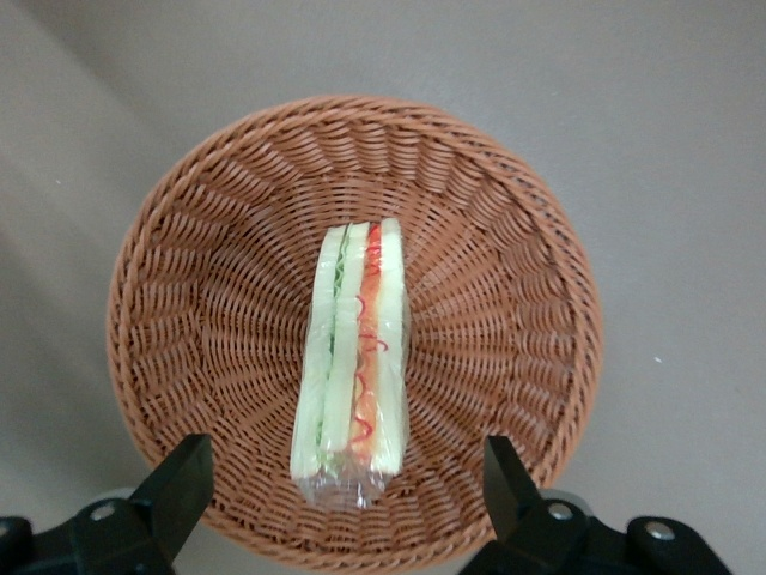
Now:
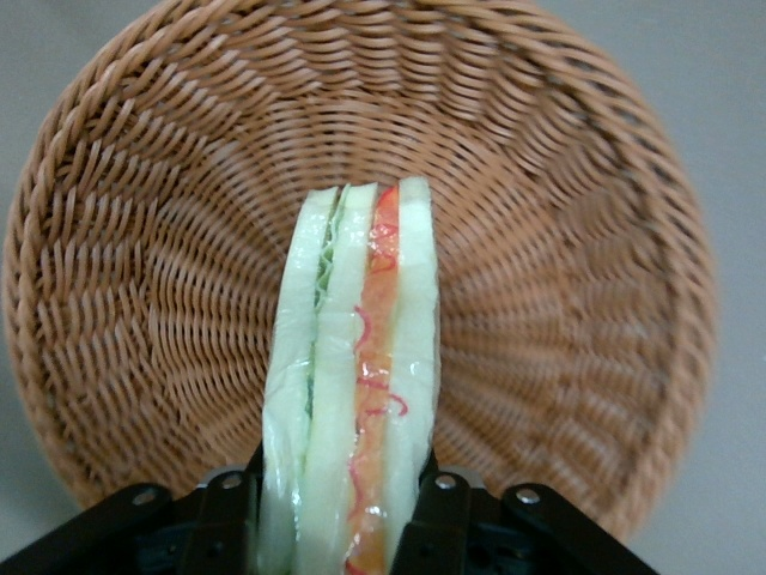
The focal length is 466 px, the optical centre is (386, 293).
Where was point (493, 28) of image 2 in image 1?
[450, 144]
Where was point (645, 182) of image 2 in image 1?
[550, 241]
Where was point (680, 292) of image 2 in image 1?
[576, 312]
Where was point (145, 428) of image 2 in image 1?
[200, 419]
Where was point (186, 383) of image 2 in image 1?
[229, 385]
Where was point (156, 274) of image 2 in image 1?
[209, 304]
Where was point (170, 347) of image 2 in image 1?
[218, 358]
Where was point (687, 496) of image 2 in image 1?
[603, 459]
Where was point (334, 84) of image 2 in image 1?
[342, 168]
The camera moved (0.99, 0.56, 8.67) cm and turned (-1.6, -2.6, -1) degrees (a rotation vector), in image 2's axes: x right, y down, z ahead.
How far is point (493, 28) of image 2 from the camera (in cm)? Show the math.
In image 1: (450, 144)
Lens distortion: small
With the camera's turn undone = (450, 144) rotated by (1.6, 2.6, 1) degrees = (475, 130)
Parallax in y = 130 - 28 = 102 px
Pixels from centre = 130 - 293 = -163 px
Depth = (focal length * move down - pixels from centre * move ahead) / parallax = (466 * 0.56 - (-163) * 8.67) / 102 = (260.96 - (-1413.21)) / 102 = 1674.17 / 102 = 16.4 cm
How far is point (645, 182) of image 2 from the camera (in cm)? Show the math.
In image 1: (550, 241)
Lens distortion: small
With the camera's turn undone = (550, 241) rotated by (1.6, 2.6, 1) degrees = (576, 230)
Parallax in x = 576 - 645 = -69 px
Pixels from centre = 576 - 386 = 190 px
Depth = (focal length * move right - pixels from centre * move ahead) / parallax = (466 * 0.99 - 190 * 8.67) / (-69) = (461.34 - 1647.3) / (-69) = -1185.96 / (-69) = 17.2 cm
